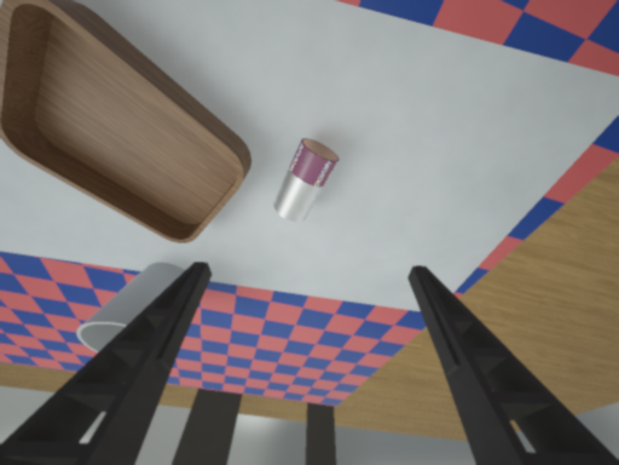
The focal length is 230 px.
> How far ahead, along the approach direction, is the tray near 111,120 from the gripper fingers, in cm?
12.3 centimeters
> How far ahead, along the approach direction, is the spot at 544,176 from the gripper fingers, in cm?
12.0 centimeters
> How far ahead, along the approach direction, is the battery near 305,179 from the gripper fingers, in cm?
9.0 centimeters
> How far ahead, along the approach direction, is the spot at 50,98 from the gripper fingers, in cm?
12.4 centimeters
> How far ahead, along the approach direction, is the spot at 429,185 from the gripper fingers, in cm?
12.1 centimeters
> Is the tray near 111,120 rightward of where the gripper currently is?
no
